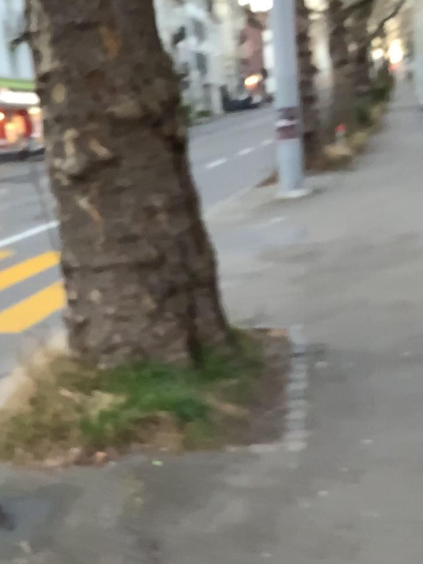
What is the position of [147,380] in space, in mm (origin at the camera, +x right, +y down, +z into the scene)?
(-311, 476, 4566)

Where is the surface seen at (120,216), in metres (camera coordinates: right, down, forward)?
(-0.47, -0.34, 4.97)

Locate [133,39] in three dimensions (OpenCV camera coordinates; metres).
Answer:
(-0.40, -1.23, 4.91)

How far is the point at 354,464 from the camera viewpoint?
3.96 meters

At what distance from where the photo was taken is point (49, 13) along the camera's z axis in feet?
15.7

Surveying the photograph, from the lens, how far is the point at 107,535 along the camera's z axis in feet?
11.6

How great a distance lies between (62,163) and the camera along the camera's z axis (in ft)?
16.2

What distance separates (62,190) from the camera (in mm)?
4957

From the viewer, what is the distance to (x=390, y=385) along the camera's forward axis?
4.86m

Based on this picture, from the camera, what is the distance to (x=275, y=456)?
165 inches

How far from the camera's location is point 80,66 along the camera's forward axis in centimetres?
484

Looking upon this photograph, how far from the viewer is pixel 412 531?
10.8ft
